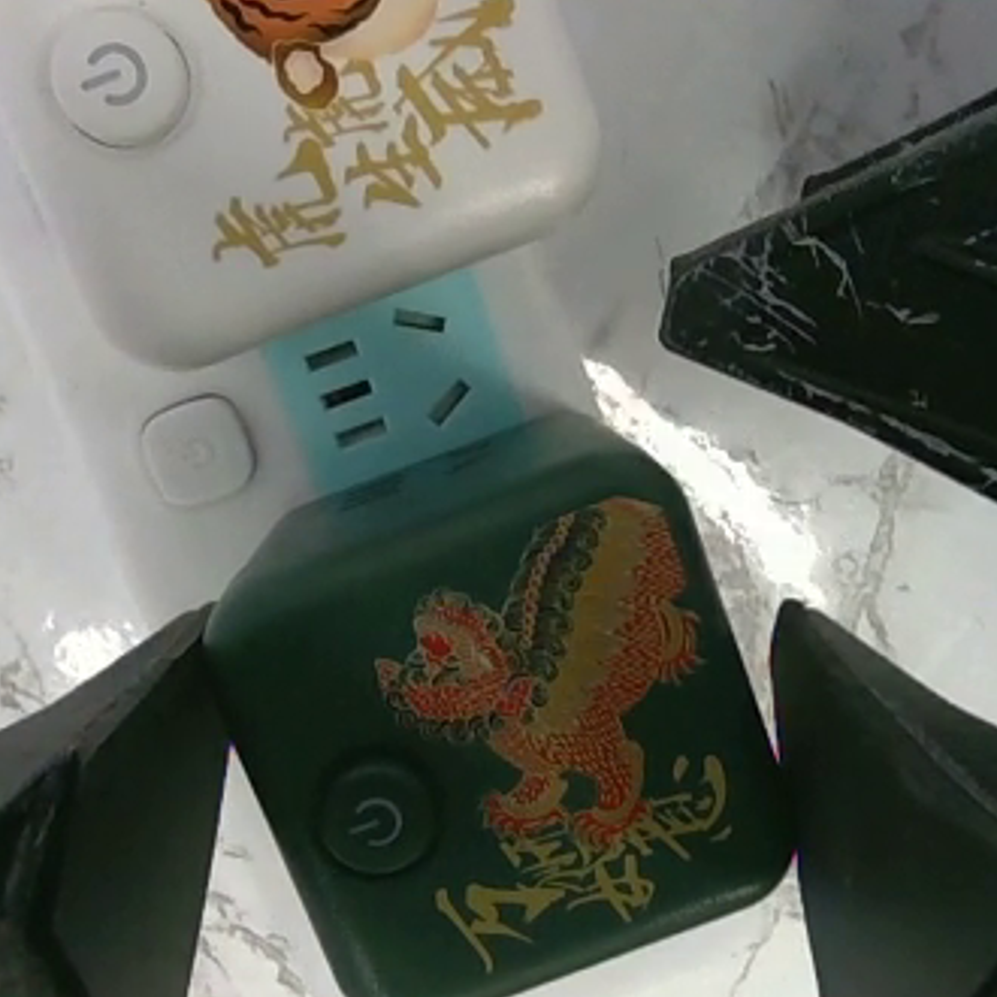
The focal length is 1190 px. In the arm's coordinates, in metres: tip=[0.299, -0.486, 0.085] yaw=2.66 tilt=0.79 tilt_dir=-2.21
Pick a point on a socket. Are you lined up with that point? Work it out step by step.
Socket: pixel (397, 382)
Spot straight below the gripper: (505, 639)
Offset right in the image ≈ -0.012 m
Offset up in the image ≈ 0.032 m
Image right, in the arm's axes = (cos(yaw), sin(yaw)) = (cos(2.66), sin(2.66)) = (-0.886, 0.463)
Image up, in the arm's axes = (-sin(yaw), cos(yaw)) = (-0.463, -0.886)
Move = offset right × image right + offset up × image up = -0.012 × (-0.886, 0.463) + 0.032 × (-0.463, -0.886) = (-0.004, -0.034) m
New position = tip + move = (0.299, -0.486) + (-0.004, -0.034) = (0.295, -0.520) m
Distance to move = √((-0.004)² + (-0.034)²) = 0.034 m
Lined up (within 0.02 m)? 0.034 ≥ 0.02, so no
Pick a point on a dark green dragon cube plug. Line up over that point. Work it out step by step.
Dark green dragon cube plug: pixel (478, 669)
Spot straight below the gripper: (505, 639)
Offset right in the image ≈ -0.006 m
Offset up in the image ≈ 0.001 m
Image right, in the arm's axes = (cos(yaw), sin(yaw)) = (cos(2.66), sin(2.66)) = (-0.886, 0.463)
Image up, in the arm's axes = (-sin(yaw), cos(yaw)) = (-0.463, -0.886)
Move = offset right × image right + offset up × image up = -0.006 × (-0.886, 0.463) + 0.001 × (-0.463, -0.886) = (0.005, -0.004) m
New position = tip + move = (0.299, -0.486) + (0.005, -0.004) = (0.304, -0.490) m
Distance to move = √(0.005² + (-0.004)²) = 0.006 m
Lined up to begin with (within 0.02 m)? 0.006 < 0.02, so yes
